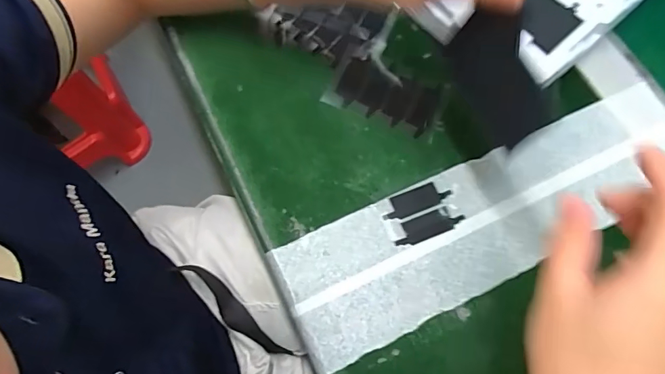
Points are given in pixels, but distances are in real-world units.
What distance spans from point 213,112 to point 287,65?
0.073m

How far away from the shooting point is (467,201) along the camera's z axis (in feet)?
1.106

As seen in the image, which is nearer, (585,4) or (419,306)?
(419,306)

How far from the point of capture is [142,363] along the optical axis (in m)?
0.295

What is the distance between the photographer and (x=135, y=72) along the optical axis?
3.774 ft

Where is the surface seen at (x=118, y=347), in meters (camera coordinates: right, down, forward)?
(-0.134, 0.100, 0.280)

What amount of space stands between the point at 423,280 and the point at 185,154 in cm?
96.9

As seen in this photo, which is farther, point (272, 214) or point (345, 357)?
point (272, 214)

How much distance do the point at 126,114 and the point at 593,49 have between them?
3.314 ft

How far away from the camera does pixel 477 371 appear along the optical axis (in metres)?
0.295

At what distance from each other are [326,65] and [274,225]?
0.143 m

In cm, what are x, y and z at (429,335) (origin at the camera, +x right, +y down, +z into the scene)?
(6.6, 10.1, 30.5)

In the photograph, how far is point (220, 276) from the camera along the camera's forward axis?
1.483 feet

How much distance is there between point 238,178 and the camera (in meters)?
0.339

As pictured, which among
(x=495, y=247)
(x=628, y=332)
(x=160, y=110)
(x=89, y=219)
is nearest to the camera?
(x=628, y=332)

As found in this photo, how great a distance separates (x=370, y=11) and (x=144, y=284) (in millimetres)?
281

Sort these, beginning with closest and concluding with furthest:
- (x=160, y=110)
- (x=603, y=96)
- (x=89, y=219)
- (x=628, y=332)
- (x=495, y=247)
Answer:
(x=628, y=332) < (x=89, y=219) < (x=495, y=247) < (x=603, y=96) < (x=160, y=110)

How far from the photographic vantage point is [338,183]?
0.340m

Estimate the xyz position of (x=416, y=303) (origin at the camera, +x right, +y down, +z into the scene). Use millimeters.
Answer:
(59, 81, 312)

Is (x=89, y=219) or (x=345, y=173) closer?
(x=89, y=219)

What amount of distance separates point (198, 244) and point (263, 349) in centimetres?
12.9

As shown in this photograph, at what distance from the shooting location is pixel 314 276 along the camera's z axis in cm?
31.6

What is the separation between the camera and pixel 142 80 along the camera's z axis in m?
1.151
